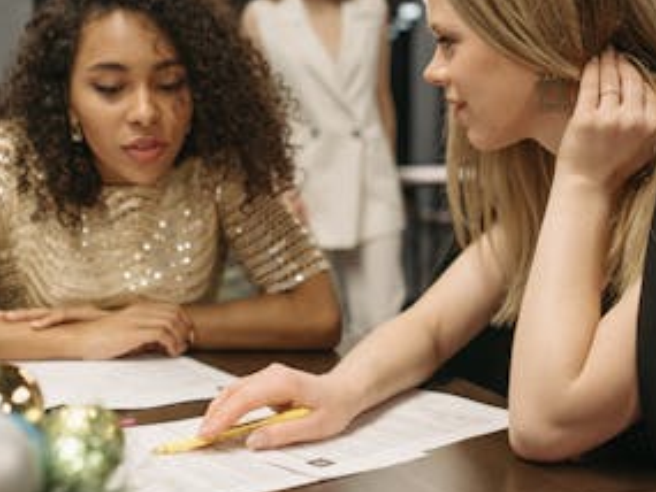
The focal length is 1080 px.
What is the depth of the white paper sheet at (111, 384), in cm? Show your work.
Opposite edges: (36, 384), (236, 378)
Real size ~ 26.6 cm
Size in pixels = sqrt((236 - 36)**2 + (384 - 378)**2) = 200 px
Distance = focal length * real size / size in pixels = 1080 * 26.6 / 200 = 143.6 cm
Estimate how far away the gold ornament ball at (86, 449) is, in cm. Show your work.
Opposite edges: (40, 428), (123, 428)
Real size ~ 4.5 cm
Size in pixels = 123 - 40 = 83 px
Distance = focal length * real size / size in pixels = 1080 * 4.5 / 83 = 58.6 cm
